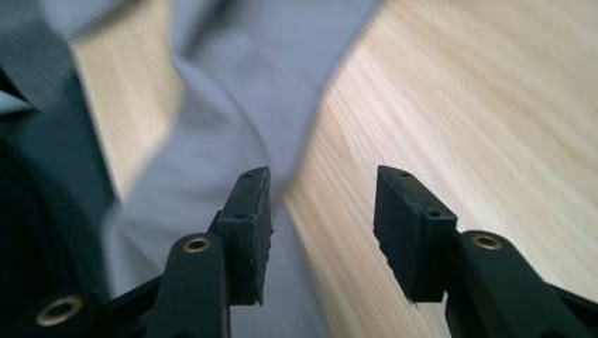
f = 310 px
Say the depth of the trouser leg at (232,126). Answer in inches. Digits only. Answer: 7.3
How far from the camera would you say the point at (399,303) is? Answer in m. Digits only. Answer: 0.141
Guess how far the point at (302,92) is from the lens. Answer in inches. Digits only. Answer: 7.6
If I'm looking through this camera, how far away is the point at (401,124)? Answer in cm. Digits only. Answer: 18.0
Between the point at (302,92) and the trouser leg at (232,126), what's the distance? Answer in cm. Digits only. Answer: 4.9
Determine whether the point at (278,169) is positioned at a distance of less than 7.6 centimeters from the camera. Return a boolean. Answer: False
